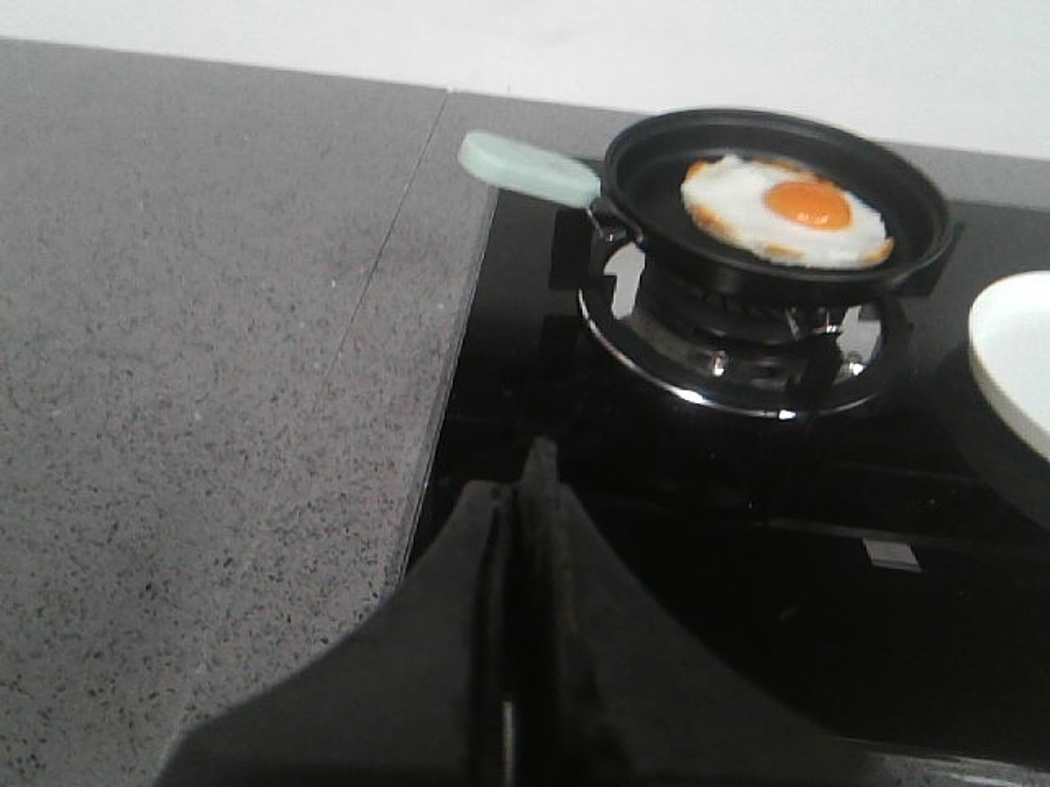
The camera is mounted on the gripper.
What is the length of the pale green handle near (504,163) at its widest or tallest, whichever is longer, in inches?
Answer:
2.5
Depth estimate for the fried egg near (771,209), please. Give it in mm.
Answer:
400
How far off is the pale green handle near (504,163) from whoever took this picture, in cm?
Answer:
32.7
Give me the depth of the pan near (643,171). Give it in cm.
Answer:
43.1
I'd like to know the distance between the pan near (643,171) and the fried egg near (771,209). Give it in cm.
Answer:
7.1
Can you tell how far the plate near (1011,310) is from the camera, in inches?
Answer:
17.7
